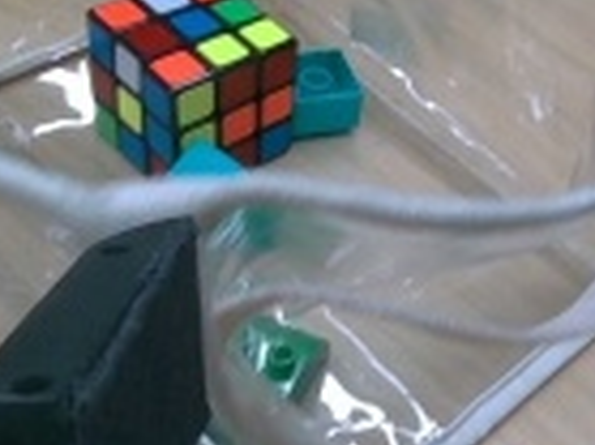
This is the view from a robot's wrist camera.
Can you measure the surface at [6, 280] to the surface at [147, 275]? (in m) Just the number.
0.261

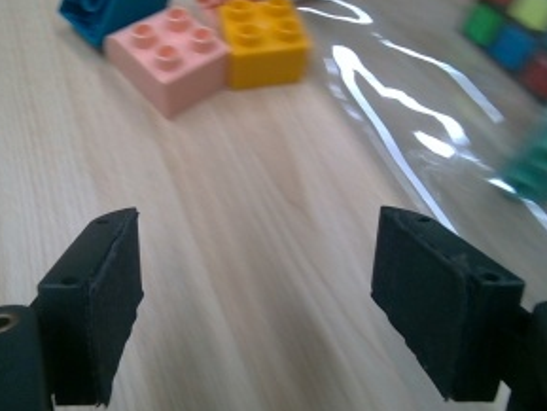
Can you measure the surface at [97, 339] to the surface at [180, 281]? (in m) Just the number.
0.064

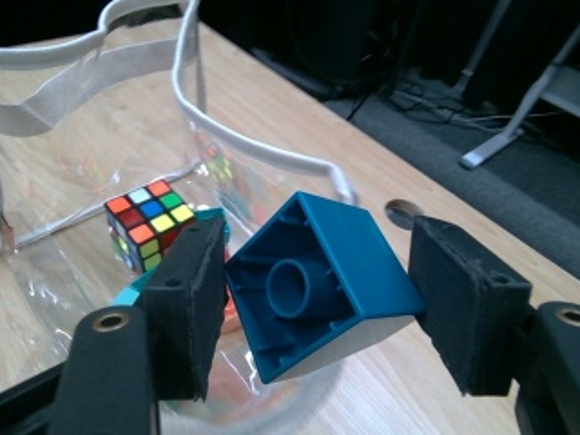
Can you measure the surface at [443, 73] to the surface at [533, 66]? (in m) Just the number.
0.463

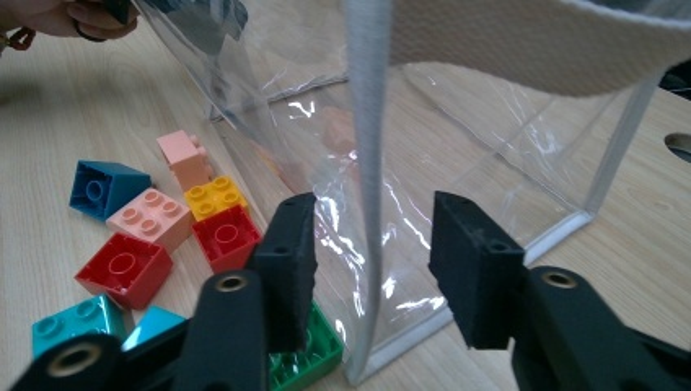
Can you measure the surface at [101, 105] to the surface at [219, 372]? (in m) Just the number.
0.362

